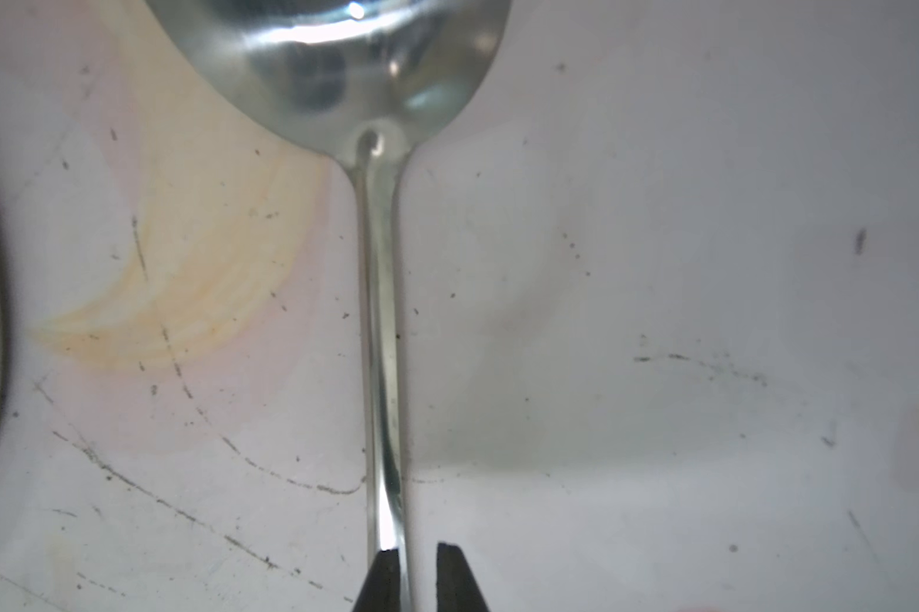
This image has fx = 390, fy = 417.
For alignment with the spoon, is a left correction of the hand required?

yes

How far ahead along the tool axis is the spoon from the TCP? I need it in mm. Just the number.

53

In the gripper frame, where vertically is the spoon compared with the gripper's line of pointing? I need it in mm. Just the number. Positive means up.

99

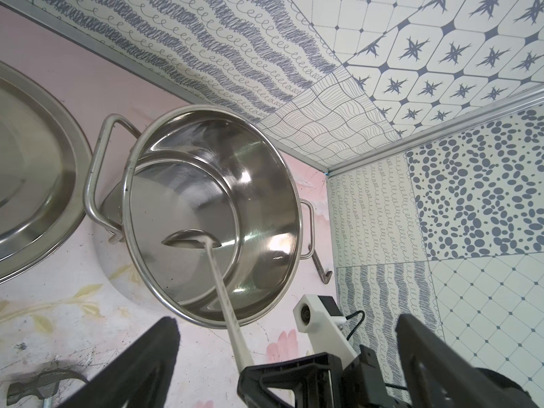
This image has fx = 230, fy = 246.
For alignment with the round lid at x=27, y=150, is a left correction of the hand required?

yes

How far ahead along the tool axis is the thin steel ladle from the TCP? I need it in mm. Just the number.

270

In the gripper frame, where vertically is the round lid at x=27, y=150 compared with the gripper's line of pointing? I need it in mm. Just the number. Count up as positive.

12

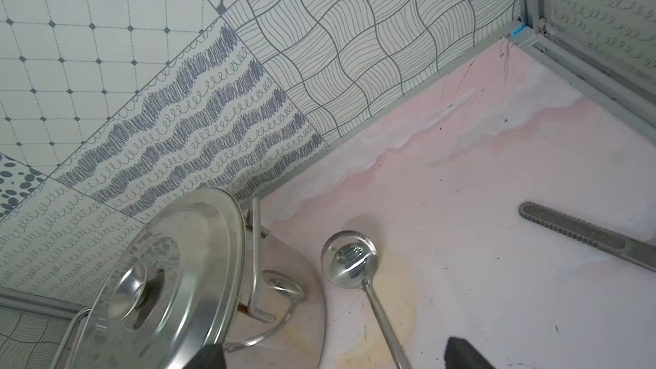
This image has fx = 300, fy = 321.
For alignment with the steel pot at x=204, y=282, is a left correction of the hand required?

yes

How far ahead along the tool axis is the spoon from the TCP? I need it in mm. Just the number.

233

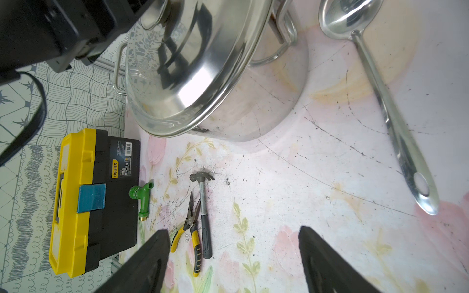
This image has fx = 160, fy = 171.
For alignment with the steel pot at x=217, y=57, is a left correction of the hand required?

yes

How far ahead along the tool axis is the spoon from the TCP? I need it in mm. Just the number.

200

